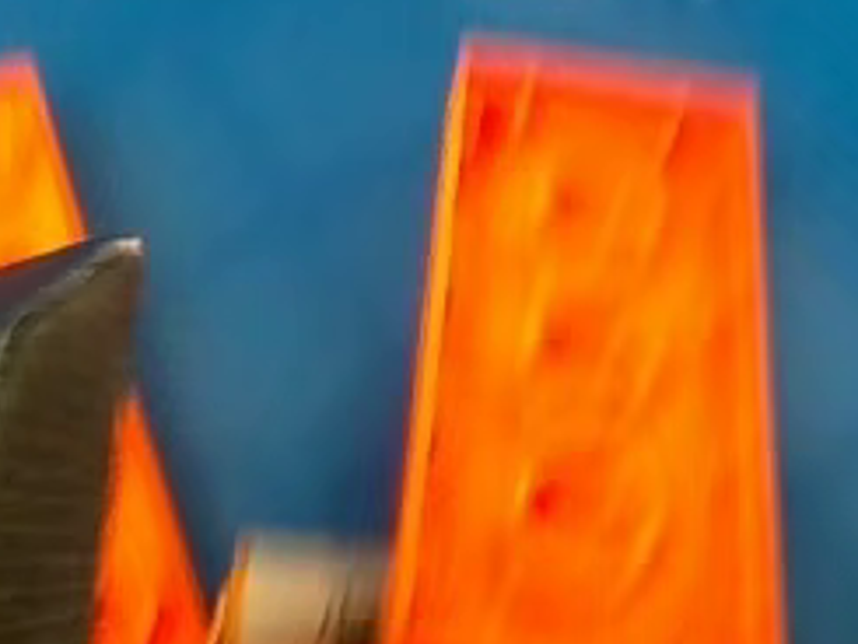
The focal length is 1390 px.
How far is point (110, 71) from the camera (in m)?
0.153
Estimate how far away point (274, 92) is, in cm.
15.3
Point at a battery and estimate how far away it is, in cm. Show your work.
Position in the image: (292, 621)
Edges: (218, 617), (374, 634)
Span in the image = sqrt((374 - 218)^2 + (634 - 617)^2) = 157 px
Actual span ≈ 1.4 cm
Distance = focal length * actual span / span in the image = 1390 * 1.4 / 157 = 12.4 cm
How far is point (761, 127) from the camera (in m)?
0.154
